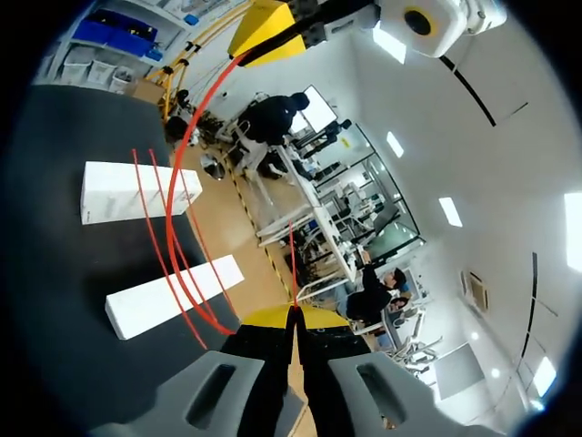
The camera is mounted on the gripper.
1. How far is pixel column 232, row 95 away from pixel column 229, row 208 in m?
1.85 metres
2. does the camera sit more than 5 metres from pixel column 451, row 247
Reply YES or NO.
NO
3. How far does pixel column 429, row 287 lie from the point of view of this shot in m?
3.64 metres
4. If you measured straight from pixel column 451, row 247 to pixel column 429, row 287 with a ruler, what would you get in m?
1.13 metres
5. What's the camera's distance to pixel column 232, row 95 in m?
2.32 metres
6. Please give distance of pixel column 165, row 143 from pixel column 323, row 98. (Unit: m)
2.13 metres
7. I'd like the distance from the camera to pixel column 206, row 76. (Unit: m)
1.73 metres
